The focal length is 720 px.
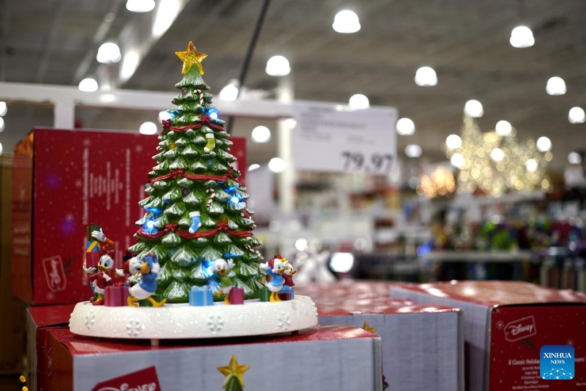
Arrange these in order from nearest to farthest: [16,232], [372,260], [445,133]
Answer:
[16,232] → [372,260] → [445,133]

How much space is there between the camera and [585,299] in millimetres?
2357

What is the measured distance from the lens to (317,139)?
4.42m

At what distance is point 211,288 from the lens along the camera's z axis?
1721 millimetres

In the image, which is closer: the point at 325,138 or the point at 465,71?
the point at 325,138

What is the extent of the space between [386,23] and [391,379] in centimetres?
912

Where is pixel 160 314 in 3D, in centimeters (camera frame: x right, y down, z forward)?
(-29, 26, 161)

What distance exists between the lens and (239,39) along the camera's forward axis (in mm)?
11523

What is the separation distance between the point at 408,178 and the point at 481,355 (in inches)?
770

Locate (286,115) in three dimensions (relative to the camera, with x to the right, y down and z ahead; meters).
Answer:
(-0.03, -0.40, 3.58)

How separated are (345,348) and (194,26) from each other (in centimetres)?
971

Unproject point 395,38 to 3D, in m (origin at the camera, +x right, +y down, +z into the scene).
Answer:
(1.66, -2.53, 11.66)

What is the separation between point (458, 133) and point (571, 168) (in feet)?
51.1

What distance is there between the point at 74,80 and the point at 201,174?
1332 centimetres

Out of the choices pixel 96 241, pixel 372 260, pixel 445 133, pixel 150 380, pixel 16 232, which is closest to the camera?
pixel 150 380

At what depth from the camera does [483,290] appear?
106 inches

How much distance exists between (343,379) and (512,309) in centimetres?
76

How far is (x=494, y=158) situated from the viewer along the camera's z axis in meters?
11.2

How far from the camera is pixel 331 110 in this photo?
414 cm

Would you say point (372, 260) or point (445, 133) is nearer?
point (372, 260)

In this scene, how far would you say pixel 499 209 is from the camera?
361 inches

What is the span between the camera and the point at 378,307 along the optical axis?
2.31 m

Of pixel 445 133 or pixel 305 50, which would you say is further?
pixel 445 133
